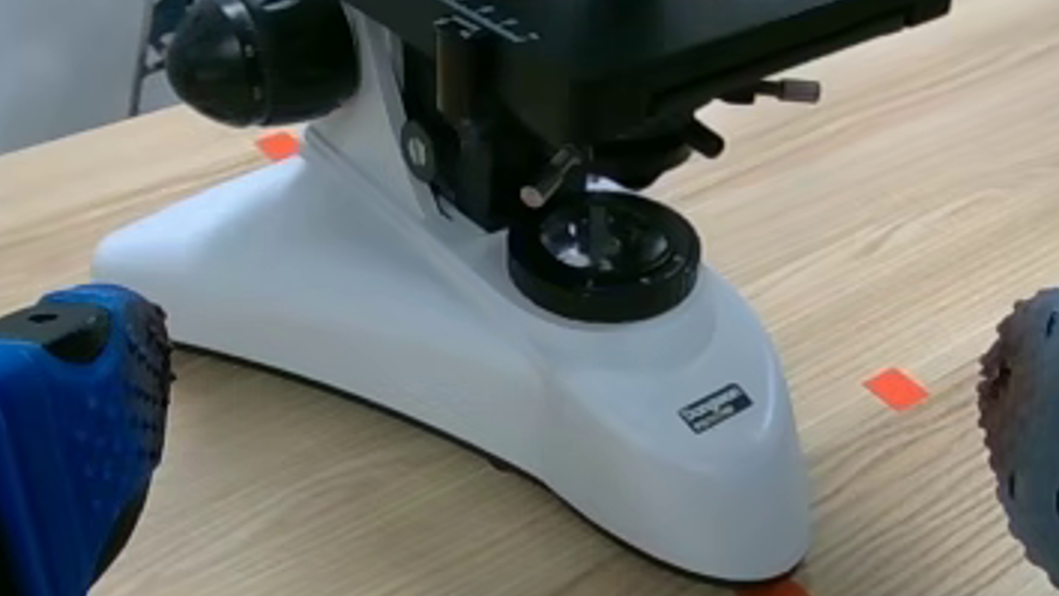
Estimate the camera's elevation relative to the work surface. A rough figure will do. It's 0.30 metres up.
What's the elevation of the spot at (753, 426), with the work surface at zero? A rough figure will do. It's 0.05 metres up.
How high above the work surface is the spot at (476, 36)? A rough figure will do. Its height is 0.18 metres.
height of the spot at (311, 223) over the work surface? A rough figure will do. It's 0.06 metres up.
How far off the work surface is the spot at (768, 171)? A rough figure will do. Its height is 0.00 metres.
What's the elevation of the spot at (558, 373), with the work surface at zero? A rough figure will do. Its height is 0.06 metres.
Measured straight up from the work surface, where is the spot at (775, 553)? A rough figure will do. It's 0.02 metres up.
